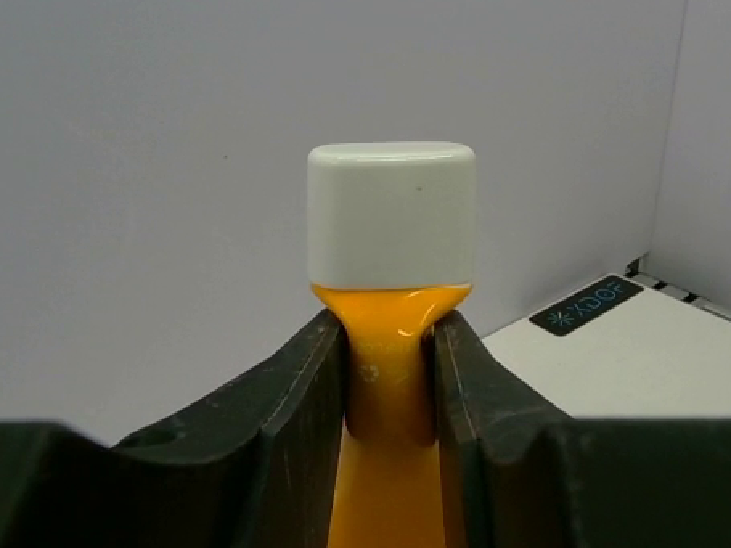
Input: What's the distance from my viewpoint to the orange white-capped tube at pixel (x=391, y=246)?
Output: Estimated at 132 mm.
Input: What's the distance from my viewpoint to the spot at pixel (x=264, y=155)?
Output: Estimated at 320 mm.
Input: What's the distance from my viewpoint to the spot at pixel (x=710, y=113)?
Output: Estimated at 497 mm.
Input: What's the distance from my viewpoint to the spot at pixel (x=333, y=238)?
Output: Estimated at 134 mm.
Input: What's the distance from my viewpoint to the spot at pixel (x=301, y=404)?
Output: Estimated at 92 mm.
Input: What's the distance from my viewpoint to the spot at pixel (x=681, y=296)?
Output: Estimated at 538 mm.
